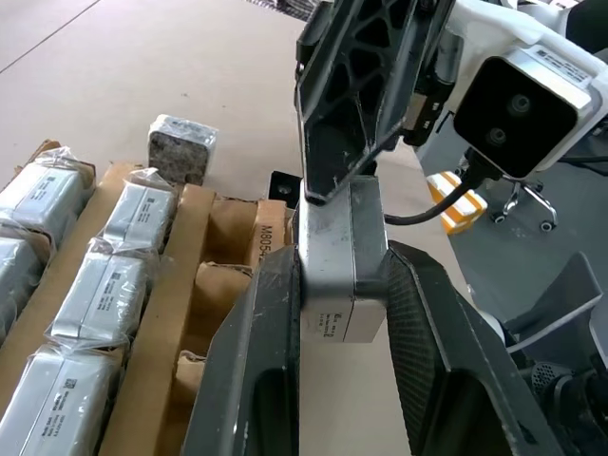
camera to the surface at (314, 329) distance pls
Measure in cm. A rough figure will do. 10 centimeters
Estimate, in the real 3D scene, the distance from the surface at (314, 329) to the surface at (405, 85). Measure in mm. 70 millimeters
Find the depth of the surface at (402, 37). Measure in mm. 98 millimeters
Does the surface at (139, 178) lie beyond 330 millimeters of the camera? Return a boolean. false
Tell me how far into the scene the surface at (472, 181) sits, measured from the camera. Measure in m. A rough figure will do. 0.17 meters
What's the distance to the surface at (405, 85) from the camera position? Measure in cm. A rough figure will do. 10 centimeters
